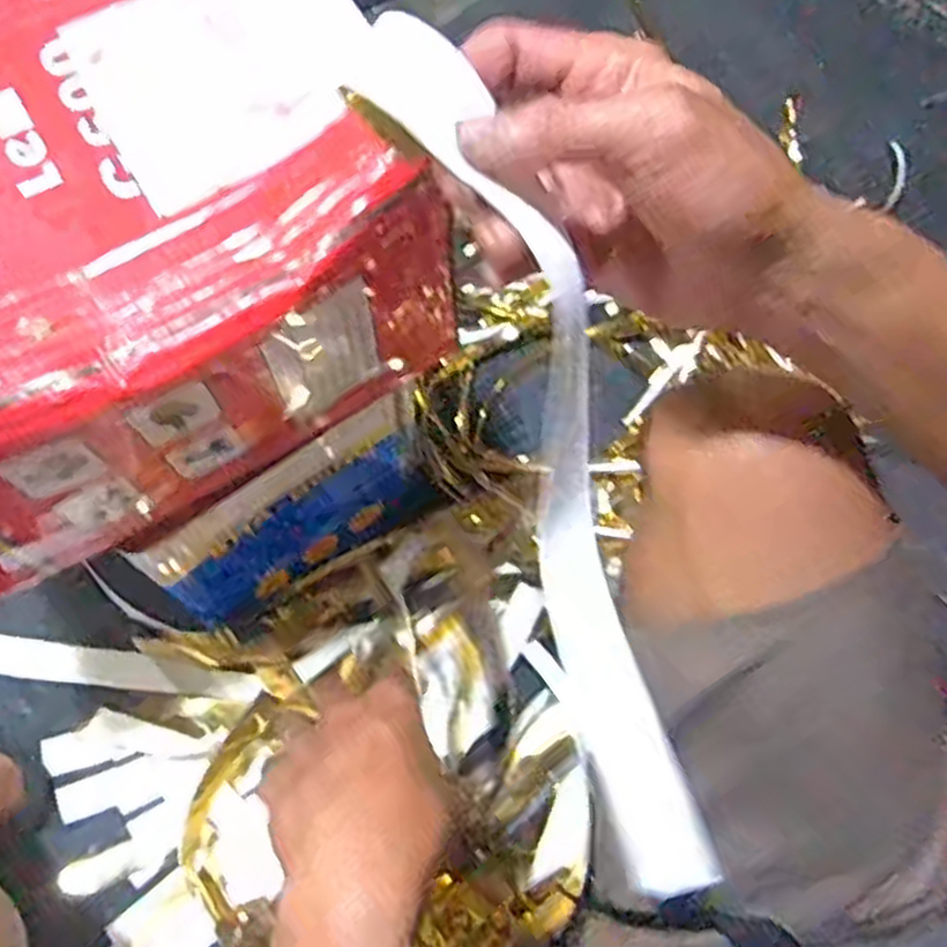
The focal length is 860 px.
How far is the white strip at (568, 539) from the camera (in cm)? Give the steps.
Opposite edges: (401, 13), (714, 886)
Real size ≈ 34.3 cm
Size in the image = sqrt((714 - 401)^2 + (886 - 13)^2) = 927 px
Distance from the camera = focal length * real size / size in the image = 860 * 34.3 / 927 = 31.8 cm
